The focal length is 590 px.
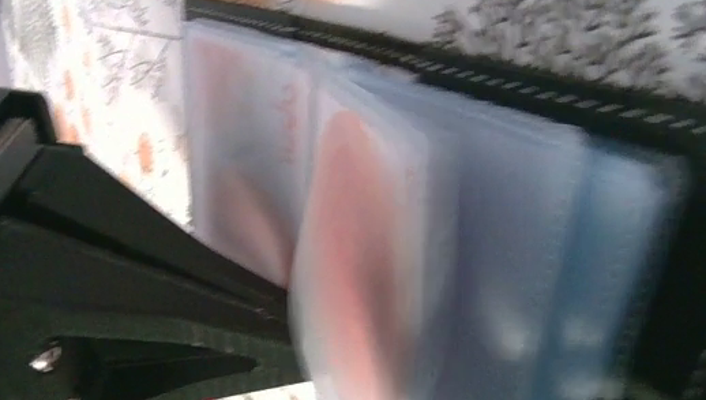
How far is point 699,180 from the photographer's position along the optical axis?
2.94 inches

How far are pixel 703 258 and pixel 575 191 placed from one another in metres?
0.018

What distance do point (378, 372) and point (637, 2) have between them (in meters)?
0.070

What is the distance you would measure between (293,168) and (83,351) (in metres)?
0.070

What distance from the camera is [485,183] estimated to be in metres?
0.098

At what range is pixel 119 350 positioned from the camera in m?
0.147

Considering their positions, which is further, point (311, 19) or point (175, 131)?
point (175, 131)

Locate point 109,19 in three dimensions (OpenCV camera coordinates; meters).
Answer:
(-0.111, -0.082, 0.260)

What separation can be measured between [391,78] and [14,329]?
93mm

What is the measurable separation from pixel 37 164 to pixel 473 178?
0.325 feet

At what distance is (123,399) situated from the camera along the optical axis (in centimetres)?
14.1

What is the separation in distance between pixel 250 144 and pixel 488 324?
8.6 cm

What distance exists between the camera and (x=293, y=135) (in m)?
0.140

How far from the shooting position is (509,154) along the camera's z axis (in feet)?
0.309

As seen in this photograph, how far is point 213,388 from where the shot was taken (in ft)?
0.464

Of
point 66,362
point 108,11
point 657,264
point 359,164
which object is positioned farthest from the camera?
point 108,11

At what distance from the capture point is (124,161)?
280 mm

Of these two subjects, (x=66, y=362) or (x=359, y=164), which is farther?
(x=66, y=362)

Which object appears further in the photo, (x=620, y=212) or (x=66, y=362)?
(x=66, y=362)

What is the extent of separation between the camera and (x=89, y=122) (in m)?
0.322

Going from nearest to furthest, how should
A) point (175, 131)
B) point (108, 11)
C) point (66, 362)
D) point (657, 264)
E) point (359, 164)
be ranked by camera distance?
point (657, 264) < point (359, 164) < point (66, 362) < point (175, 131) < point (108, 11)

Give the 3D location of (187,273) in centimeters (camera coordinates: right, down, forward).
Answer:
(-3.8, 1.7, 13.1)

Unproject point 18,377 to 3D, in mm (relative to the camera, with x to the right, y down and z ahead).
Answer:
(-77, 40, 124)
